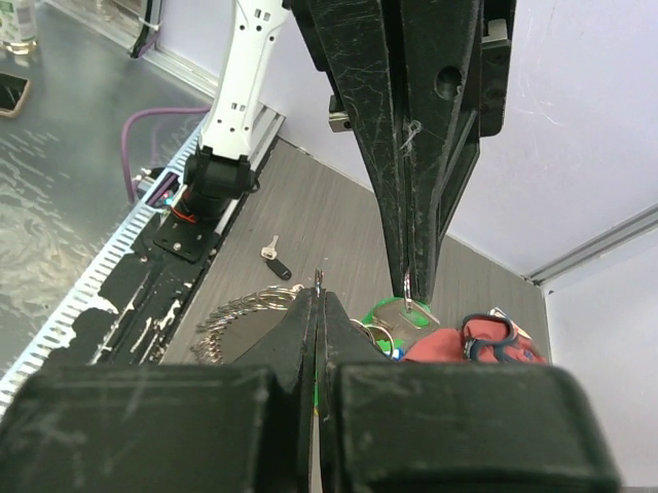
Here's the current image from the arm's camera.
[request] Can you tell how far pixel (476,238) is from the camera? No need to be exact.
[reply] Approximately 96 cm
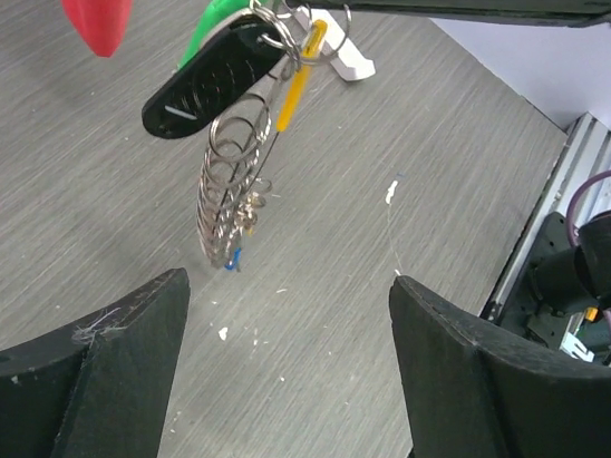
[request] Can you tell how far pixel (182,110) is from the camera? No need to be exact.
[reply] Approximately 12 cm
